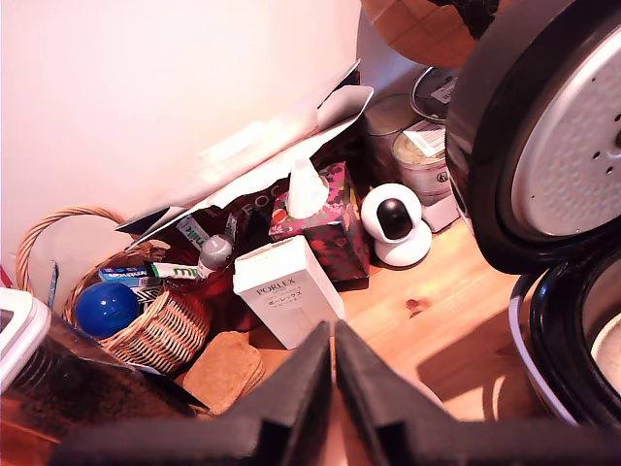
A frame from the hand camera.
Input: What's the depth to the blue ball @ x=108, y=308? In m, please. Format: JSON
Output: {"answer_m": 0.567}
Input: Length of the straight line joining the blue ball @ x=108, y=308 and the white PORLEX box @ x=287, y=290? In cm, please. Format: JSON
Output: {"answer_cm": 24.3}
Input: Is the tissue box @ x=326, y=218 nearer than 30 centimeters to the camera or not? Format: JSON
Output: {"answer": false}
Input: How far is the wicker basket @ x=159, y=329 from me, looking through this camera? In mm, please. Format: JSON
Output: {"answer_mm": 574}
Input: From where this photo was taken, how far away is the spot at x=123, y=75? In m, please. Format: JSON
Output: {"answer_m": 0.625}
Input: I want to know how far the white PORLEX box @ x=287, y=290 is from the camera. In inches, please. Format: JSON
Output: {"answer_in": 20.0}
